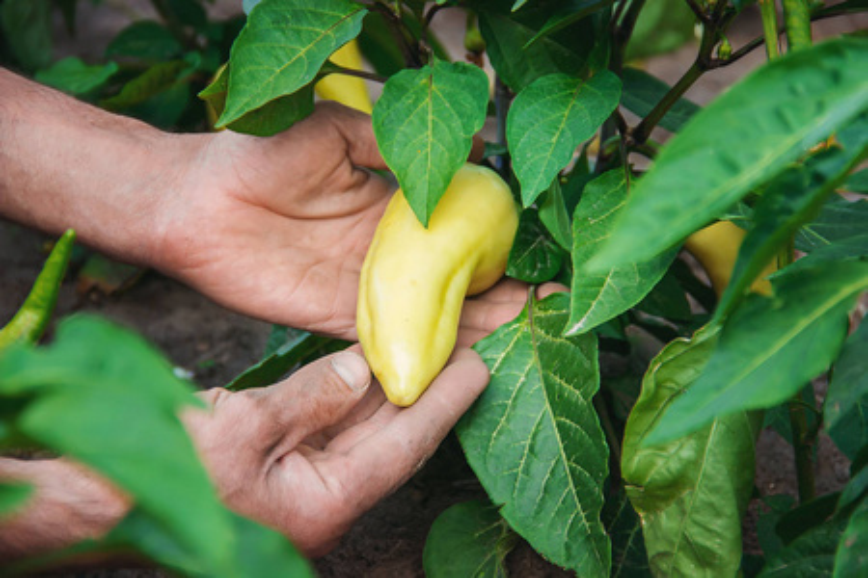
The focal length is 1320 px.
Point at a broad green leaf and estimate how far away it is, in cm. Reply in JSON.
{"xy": [429, 128], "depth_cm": 58.0}
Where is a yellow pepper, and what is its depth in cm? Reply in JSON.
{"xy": [431, 278], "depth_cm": 59.8}
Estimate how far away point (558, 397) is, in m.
0.599
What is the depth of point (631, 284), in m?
0.557
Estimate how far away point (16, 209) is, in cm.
69.9
